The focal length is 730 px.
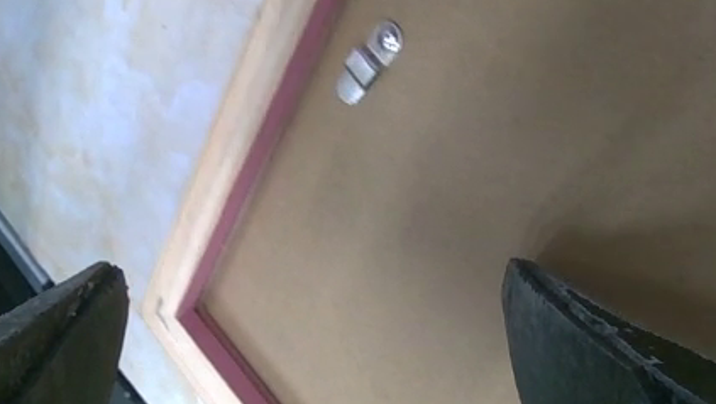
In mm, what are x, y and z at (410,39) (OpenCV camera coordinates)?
(11, -36, 159)

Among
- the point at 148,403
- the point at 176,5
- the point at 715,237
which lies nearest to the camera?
the point at 715,237

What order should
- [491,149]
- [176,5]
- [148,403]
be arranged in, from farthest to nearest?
[148,403], [176,5], [491,149]

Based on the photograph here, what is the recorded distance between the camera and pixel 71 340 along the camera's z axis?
11.6 centimetres

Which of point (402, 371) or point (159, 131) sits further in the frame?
point (159, 131)

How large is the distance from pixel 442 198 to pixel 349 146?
28 mm

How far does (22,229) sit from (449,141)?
0.23 m

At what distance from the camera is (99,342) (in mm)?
130

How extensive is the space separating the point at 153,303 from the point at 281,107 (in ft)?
0.28

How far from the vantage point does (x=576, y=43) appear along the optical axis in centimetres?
13.7

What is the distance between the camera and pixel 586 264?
145 millimetres

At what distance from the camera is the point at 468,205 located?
16.0cm

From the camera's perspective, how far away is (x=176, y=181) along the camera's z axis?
0.24 meters

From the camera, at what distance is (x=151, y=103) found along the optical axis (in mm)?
240

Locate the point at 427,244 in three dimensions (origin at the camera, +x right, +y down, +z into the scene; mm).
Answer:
(16, 10, 169)

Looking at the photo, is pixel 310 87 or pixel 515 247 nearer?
pixel 515 247

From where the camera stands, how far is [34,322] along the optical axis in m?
0.11

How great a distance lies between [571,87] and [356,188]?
0.06 metres

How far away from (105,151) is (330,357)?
0.409 ft

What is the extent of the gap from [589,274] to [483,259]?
0.02 meters

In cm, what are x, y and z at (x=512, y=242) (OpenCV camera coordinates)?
(3.2, 0.8, 15.5)

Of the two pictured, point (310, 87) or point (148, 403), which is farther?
point (148, 403)

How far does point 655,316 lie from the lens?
13.8 centimetres
